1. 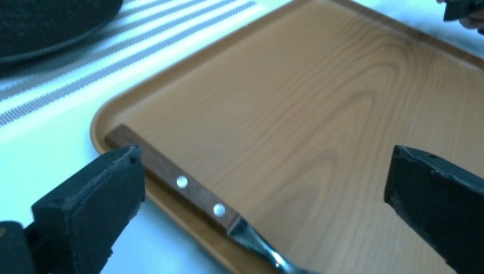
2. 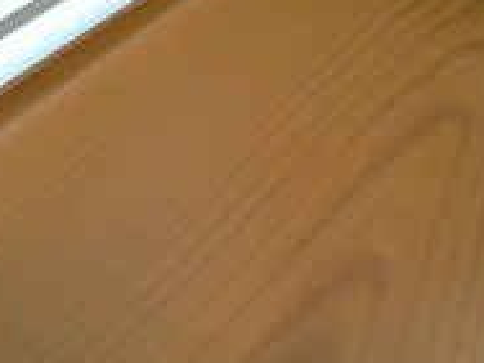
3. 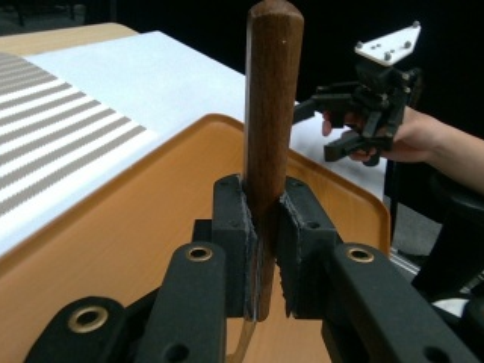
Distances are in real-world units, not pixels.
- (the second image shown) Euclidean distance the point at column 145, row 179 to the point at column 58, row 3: 12.0 cm.
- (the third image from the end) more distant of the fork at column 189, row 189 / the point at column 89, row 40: The point at column 89, row 40.
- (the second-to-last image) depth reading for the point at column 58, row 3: 26.2 cm.
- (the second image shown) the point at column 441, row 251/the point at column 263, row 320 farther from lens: The point at column 441, row 251.
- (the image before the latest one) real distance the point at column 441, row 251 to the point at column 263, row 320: 7.1 cm.
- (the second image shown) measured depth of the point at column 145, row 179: 19.5 cm.
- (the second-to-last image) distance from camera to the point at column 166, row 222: 18.5 cm.
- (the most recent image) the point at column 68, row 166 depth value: 29.7 cm.
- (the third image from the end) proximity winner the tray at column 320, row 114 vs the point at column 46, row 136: The point at column 46, row 136.
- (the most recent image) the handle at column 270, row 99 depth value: 8.1 cm.
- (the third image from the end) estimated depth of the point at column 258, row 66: 23.6 cm.
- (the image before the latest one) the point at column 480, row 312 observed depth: 18.3 cm.
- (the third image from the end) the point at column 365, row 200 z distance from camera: 16.4 cm.
